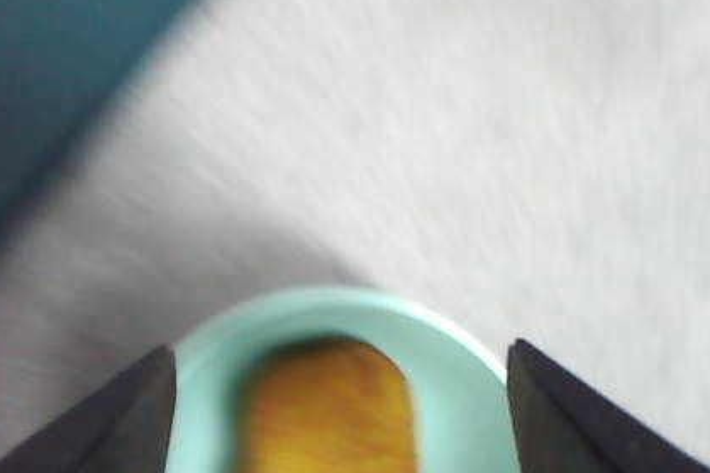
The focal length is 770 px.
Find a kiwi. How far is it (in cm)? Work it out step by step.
Location: (329, 460)
Edges: (236, 462), (419, 462)
Size in the image = 419 - 236 = 183 px
Real size ≈ 5.1 cm
Depth = focal length · real size / size in the image = 770 · 5.1 / 183 = 21.5 cm
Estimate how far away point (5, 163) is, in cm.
26.5
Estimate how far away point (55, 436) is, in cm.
9.2
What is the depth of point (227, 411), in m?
0.24
